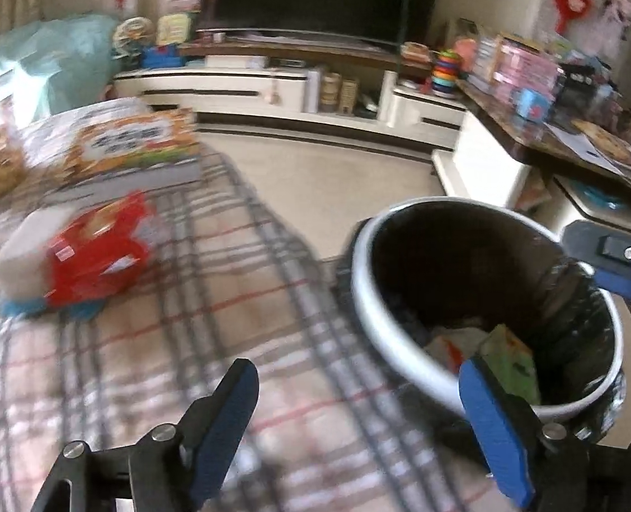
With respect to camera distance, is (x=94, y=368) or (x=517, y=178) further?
(x=517, y=178)

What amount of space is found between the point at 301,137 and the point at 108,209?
1532mm

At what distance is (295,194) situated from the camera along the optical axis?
126.7cm

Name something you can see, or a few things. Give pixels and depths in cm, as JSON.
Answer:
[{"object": "red snack bag", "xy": [93, 253], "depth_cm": 16.3}, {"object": "plaid cloth", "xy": [140, 383], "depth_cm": 16.4}]

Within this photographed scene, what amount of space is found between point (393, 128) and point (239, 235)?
147.4 cm

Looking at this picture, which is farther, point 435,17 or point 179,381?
point 435,17

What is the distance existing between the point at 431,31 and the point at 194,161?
68.74 inches

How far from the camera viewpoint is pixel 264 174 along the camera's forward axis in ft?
4.473

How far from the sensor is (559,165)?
2.281 ft

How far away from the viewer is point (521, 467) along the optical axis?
0.181 feet

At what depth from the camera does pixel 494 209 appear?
272mm

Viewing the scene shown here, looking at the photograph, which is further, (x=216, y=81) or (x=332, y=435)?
(x=216, y=81)

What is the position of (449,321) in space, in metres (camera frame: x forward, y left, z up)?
(0.313, -0.129, -0.063)

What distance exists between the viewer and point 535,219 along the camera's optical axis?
102.7cm

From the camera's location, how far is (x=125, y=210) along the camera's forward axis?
18.3 centimetres

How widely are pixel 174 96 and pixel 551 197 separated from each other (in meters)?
1.776

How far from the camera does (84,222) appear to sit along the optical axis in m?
0.184

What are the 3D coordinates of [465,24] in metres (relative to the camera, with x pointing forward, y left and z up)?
(1.377, -0.728, 1.227)
